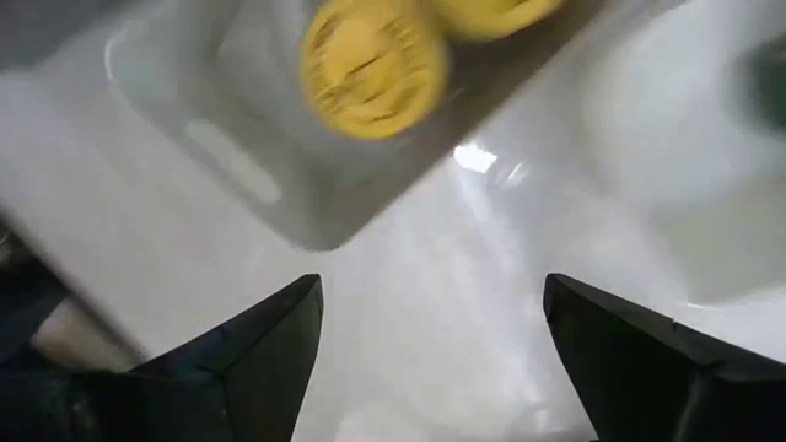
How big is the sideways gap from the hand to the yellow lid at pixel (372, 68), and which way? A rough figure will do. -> left by 2 centimetres
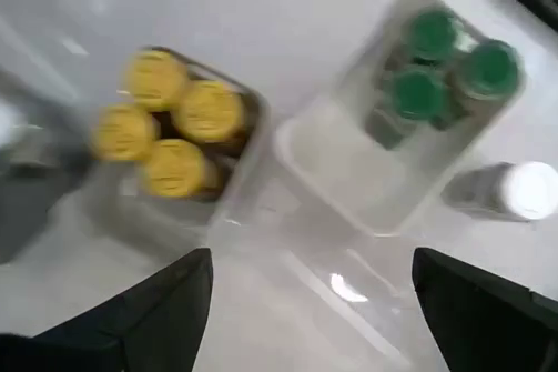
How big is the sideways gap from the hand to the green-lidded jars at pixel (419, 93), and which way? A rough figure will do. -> right by 9 centimetres
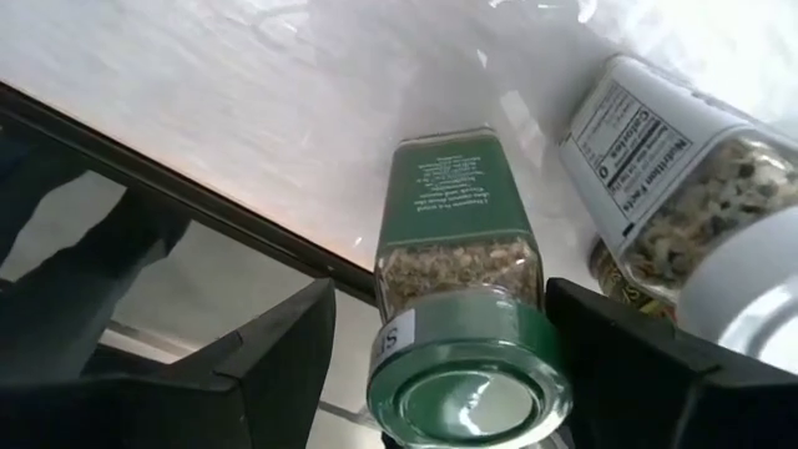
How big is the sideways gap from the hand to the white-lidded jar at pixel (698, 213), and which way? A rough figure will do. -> right by 5 centimetres
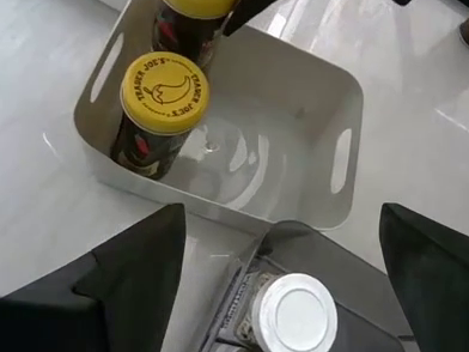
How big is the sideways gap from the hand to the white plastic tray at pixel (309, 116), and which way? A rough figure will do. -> right by 4 centimetres
